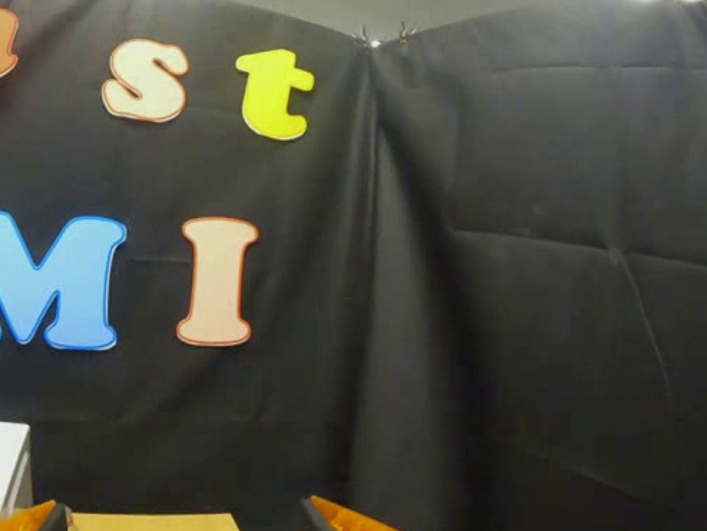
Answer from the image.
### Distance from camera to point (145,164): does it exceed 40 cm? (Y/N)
Y

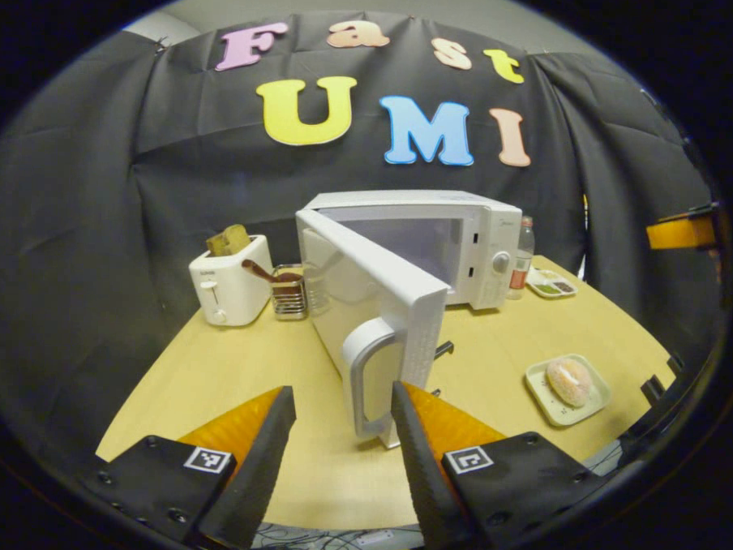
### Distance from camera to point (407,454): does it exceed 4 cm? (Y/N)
Y

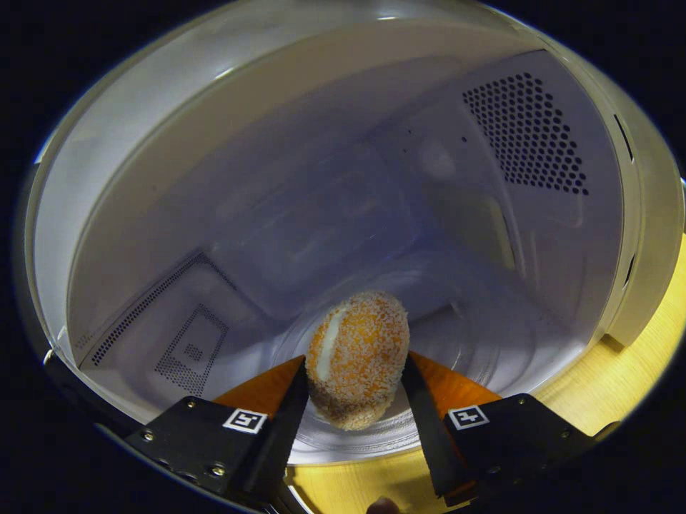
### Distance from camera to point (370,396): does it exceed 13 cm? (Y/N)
N

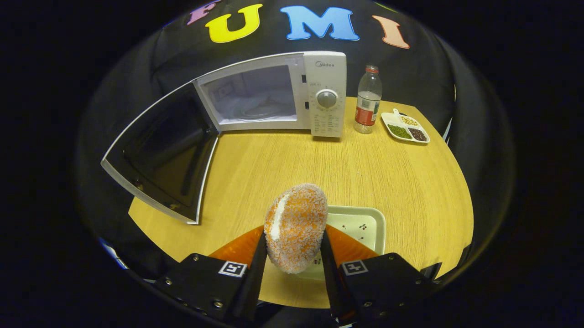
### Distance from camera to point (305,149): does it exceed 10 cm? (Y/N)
Y

